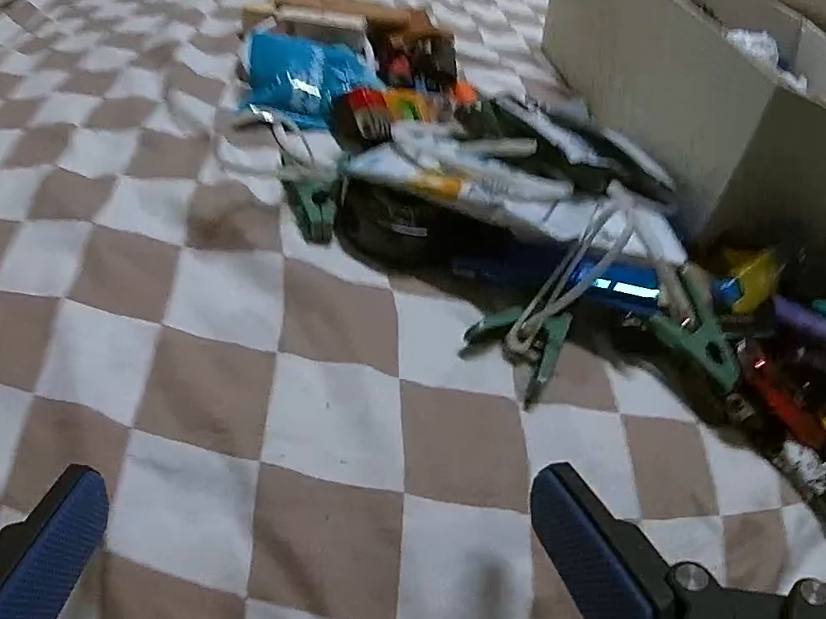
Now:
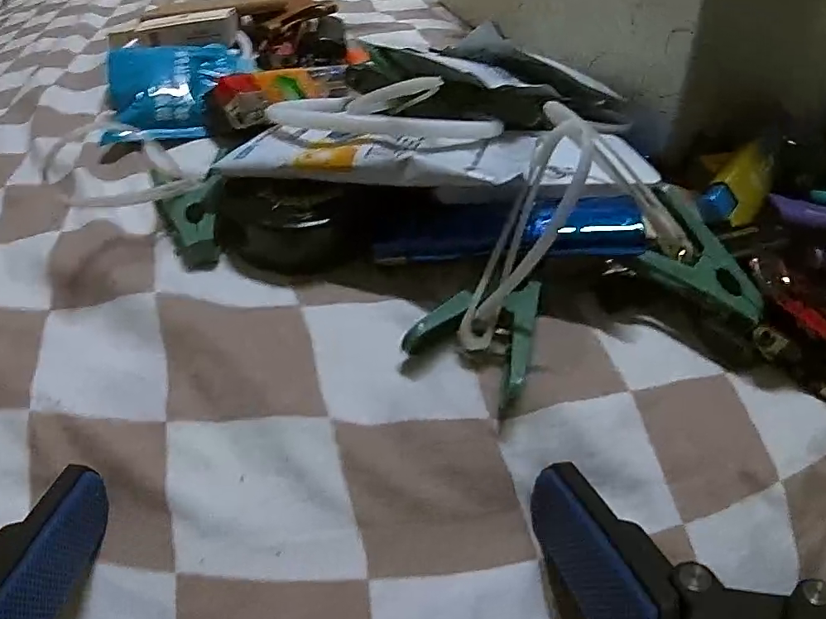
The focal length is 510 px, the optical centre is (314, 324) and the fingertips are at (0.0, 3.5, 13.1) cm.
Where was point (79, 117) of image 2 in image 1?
[212, 80]
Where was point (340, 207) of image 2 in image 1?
[434, 222]
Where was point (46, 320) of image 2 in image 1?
[180, 254]
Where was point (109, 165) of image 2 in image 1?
[240, 134]
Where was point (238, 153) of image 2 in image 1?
[367, 161]
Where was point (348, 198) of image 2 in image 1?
[445, 218]
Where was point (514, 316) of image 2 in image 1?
[549, 334]
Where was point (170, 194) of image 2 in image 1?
[300, 177]
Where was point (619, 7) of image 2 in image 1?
[689, 112]
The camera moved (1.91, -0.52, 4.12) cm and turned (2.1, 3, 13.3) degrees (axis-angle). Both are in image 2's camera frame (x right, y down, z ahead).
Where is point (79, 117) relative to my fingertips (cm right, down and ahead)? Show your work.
Match in image 1: (212, 80)
Lens distortion: too large to triangulate
Depth ≈ 23.4 cm
Right of the camera ≈ -12.5 cm
Down from the camera ≈ -11.0 cm
From the fingertips = (right, down, depth) − fingertips = (-12.5, -11.0, 23.4) − (0.0, 3.5, 13.1) = (-12.5, -14.5, 10.3) cm
If I closed now, would that point be between the fingertips? no
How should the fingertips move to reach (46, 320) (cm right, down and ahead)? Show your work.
Match in image 1: (180, 254)
Lens distortion: too large to triangulate
Depth ≈ 14.1 cm
Right of the camera ≈ -8.2 cm
Down from the camera ≈ -0.1 cm
From the fingertips = (right, down, depth) − fingertips = (-8.2, -0.1, 14.1) − (0.0, 3.5, 13.1) = (-8.2, -3.6, 1.0) cm
If I closed now, would that point be between the fingertips? no
